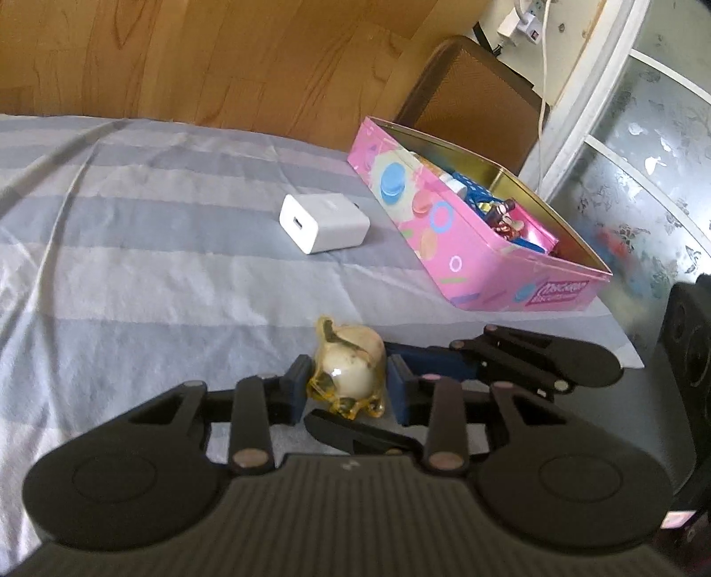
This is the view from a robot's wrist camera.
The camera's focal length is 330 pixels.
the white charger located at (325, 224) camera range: 9.0 inches.
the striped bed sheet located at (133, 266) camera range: 6.5 inches.
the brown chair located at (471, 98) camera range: 18.6 inches.
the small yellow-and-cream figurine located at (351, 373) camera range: 5.2 inches.
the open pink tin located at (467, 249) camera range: 9.5 inches.
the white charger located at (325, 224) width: 2.7 inches.
